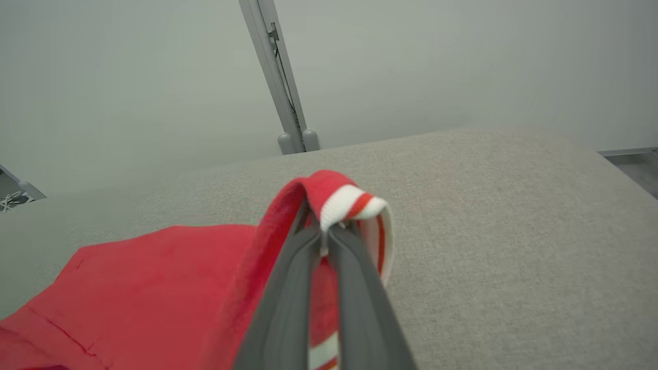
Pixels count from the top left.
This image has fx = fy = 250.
closer one? the point at column 89, row 215 / the point at column 258, row 127
Use a full sentence.
For the point at column 89, row 215 versus the point at column 258, row 127, closer to the camera is the point at column 89, row 215.

I need to know if the point at column 438, row 48 is closer than 0.3m to the camera. (yes/no)
No

please estimate depth for the point at column 187, row 42
[m] Use a full sentence.
The depth at the point at column 187, row 42 is 0.522m.

The point at column 188, row 112 or the point at column 539, row 309, farther from camera? Use a full sentence.
Between the point at column 188, row 112 and the point at column 539, row 309, the more distant from the lens is the point at column 188, row 112.

Find the real distance, not the image one, between the point at column 258, row 127 and the point at column 188, row 112. [m] Use a full sentence.
A string stretched from the point at column 258, row 127 to the point at column 188, row 112 would measure 0.178m.

Can you estimate how far the point at column 438, row 48 is from the point at column 89, row 215? [m] Use a full sentence.
Measured in 3D, the distance from the point at column 89, row 215 to the point at column 438, row 48 is 0.700m.

How far does the point at column 501, row 245 lie from the point of view of this shot? [m] Use a full sentence.
From where the picture was taken, the point at column 501, row 245 is about 0.223m away.

